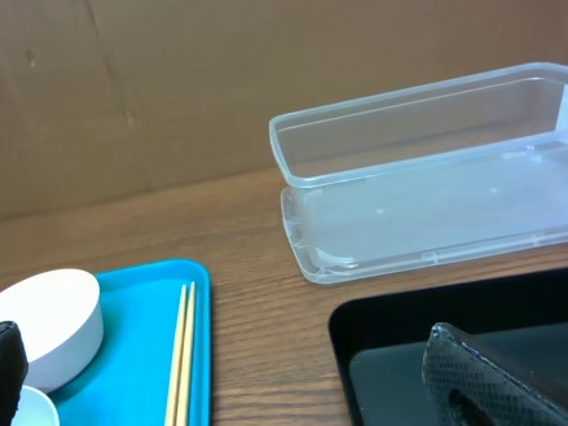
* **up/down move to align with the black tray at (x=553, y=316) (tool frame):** Down by 127 millimeters.
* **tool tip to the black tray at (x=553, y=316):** 304 millimeters.
